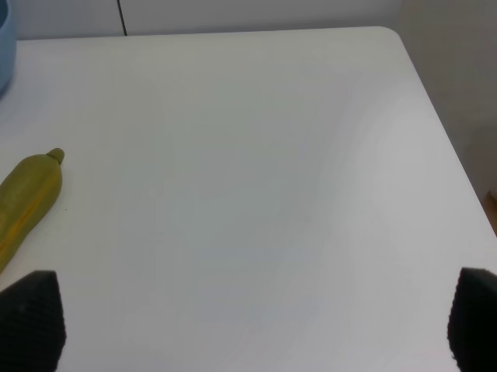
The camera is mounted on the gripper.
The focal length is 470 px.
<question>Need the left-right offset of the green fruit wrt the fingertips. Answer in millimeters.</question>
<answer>Should be 204 millimetres left.</answer>
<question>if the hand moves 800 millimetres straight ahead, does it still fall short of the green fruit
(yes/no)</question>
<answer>No</answer>
